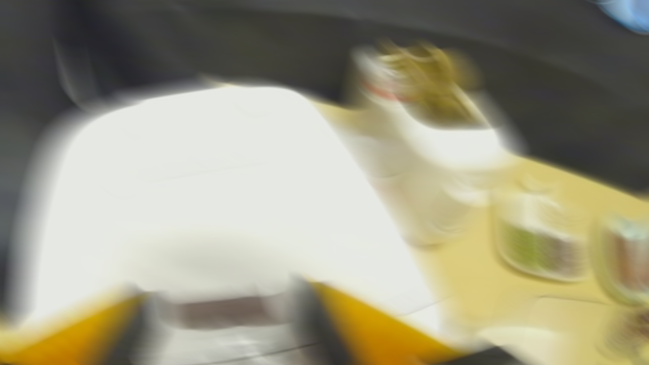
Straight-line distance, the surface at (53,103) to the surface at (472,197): 67 centimetres.
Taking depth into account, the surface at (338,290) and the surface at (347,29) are 41 centimetres apart.
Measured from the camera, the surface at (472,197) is 34 centimetres away.
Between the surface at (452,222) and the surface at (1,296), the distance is 83 centimetres.
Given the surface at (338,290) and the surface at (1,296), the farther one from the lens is the surface at (1,296).
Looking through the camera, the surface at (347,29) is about 44 centimetres away.
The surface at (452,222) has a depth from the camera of 38 centimetres.
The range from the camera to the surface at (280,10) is 42 centimetres.
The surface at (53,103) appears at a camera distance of 45 centimetres.
